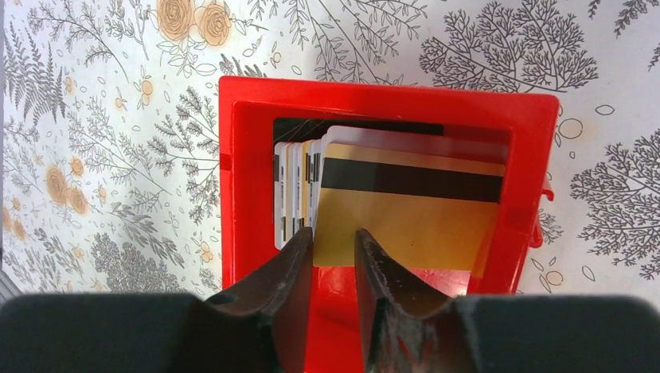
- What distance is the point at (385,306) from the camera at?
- 6.7 cm.
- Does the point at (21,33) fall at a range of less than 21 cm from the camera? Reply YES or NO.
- NO.
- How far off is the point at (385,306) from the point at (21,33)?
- 46.9 cm.
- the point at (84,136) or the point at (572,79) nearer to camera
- The point at (572,79).
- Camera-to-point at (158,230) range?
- 31.0 cm.
